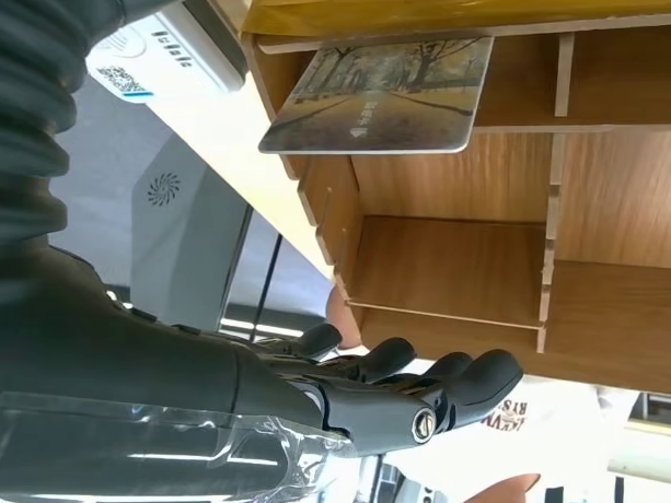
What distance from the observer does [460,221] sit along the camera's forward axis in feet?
0.825

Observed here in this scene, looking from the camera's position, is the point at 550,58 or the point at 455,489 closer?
the point at 550,58

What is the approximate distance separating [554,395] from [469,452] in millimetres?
197

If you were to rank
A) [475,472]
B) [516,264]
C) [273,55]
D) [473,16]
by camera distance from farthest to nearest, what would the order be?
[475,472] → [516,264] → [273,55] → [473,16]

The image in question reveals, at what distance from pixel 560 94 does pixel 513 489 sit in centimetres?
95.1

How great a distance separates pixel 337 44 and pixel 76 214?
3.970 meters

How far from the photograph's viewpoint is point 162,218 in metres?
1.199

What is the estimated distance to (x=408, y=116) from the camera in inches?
4.70

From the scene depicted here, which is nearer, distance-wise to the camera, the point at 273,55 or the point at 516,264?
the point at 273,55

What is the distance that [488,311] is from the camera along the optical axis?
0.223 meters

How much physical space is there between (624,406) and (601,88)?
3.339 feet

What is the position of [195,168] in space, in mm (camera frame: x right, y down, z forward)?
(-349, -208, 1224)

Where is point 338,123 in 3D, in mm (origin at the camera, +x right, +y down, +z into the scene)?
(1, -34, 127)

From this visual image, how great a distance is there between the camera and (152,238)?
118.3cm

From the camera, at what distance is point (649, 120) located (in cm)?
13.2

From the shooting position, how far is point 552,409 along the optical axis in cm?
86.5

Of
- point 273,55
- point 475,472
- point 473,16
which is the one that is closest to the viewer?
point 473,16

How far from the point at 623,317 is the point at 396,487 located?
194.1 cm

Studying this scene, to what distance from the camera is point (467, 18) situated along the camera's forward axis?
0.427 feet

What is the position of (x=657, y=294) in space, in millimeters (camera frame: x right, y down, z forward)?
(163, 22, 224)

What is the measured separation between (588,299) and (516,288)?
0.045m

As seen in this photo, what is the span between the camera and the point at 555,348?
0.230m

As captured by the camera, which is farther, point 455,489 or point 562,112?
point 455,489
